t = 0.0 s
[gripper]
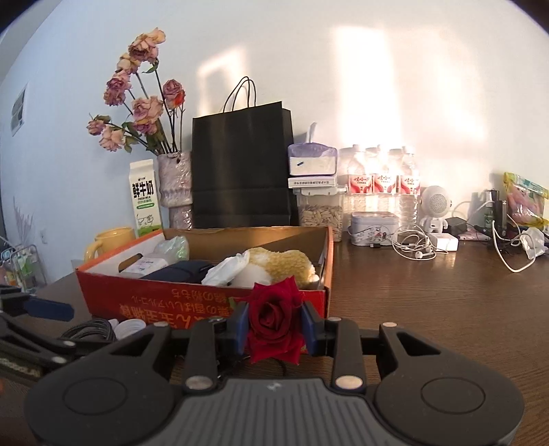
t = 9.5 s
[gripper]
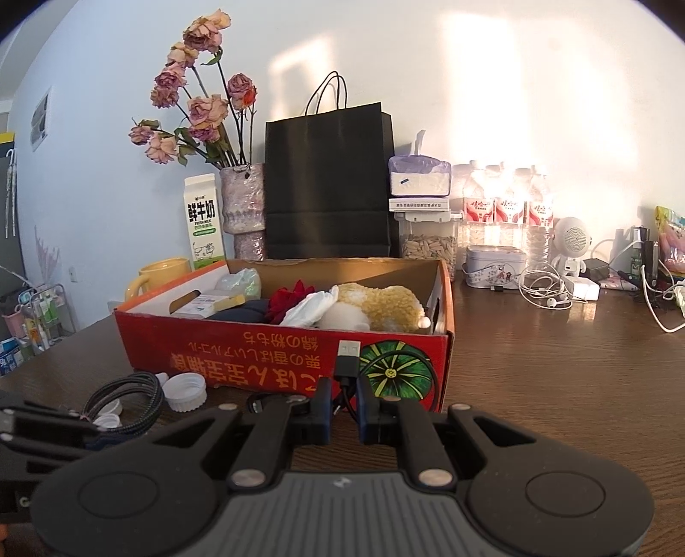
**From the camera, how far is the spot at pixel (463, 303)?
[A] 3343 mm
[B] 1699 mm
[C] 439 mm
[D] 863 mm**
C

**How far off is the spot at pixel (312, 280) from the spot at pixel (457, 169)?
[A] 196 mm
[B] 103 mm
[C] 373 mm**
C

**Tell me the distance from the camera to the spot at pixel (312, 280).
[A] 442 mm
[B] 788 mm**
A

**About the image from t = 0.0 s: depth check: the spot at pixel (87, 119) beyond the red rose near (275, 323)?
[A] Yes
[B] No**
A

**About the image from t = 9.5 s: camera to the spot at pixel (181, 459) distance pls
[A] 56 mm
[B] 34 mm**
A

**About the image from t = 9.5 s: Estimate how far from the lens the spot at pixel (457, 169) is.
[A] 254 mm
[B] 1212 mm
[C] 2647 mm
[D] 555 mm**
D

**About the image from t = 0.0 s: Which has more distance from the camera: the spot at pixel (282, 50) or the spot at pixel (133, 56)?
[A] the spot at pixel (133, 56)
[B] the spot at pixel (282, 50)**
B

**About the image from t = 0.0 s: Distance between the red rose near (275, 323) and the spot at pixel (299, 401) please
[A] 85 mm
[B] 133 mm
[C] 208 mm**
A

